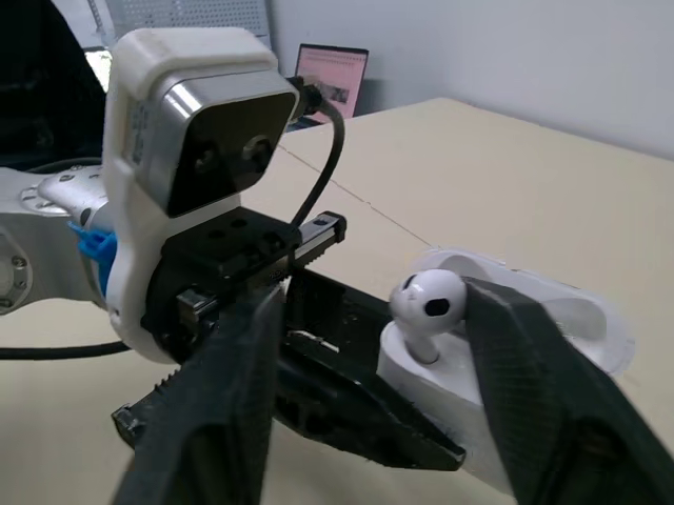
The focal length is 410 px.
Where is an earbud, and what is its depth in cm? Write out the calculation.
Location: (427, 304)
Edges: (401, 329), (464, 298)
Span in the image = √((464 − 401)² + (329 − 298)²) = 70 px
True span ≈ 1.6 cm
Distance = focal length × true span ÷ span in the image = 410 × 1.6 ÷ 70 = 9.4 cm
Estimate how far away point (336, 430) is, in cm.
10.8
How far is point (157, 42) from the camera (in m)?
0.099
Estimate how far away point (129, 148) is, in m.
0.115
